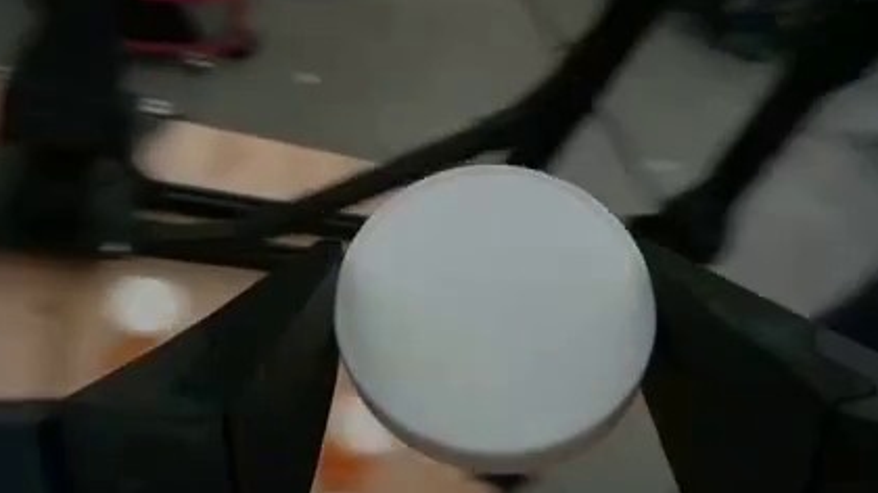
Query: Estimate the round white cap at (496, 310)'s real width, not how big it looks in the image. Use centimeters. Roughly is fine. Don't use digits.
Result: five centimetres
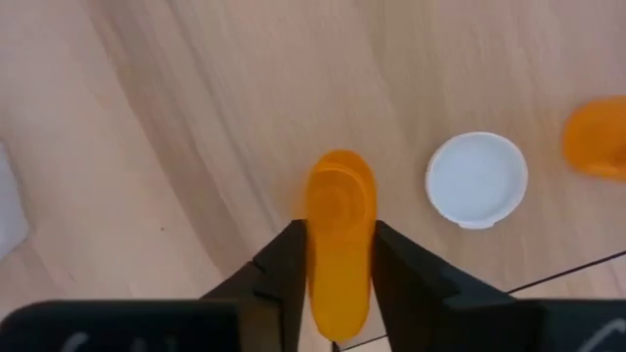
Query: Estimate the white cap at (476, 176)'s real width, not how big it looks in the image. Use centimeters. Roughly is fine. Don't use digits.
Result: five centimetres
